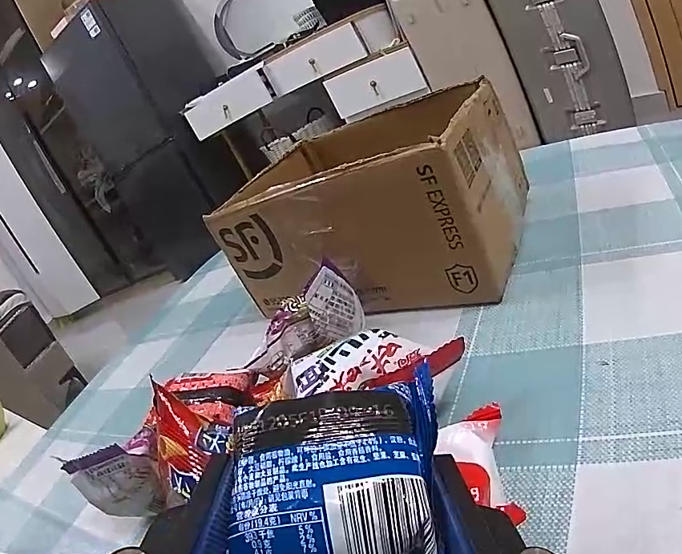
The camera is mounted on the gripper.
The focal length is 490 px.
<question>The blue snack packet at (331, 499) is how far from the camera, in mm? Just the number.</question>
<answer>89</answer>
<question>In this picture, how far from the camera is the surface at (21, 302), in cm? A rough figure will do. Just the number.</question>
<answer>171</answer>
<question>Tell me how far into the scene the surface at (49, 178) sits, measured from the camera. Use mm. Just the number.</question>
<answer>2553</answer>
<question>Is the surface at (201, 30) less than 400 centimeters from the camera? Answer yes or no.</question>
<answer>Yes.</answer>
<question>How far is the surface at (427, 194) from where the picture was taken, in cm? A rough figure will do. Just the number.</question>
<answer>26</answer>
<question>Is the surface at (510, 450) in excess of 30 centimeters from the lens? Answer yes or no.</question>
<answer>No.</answer>
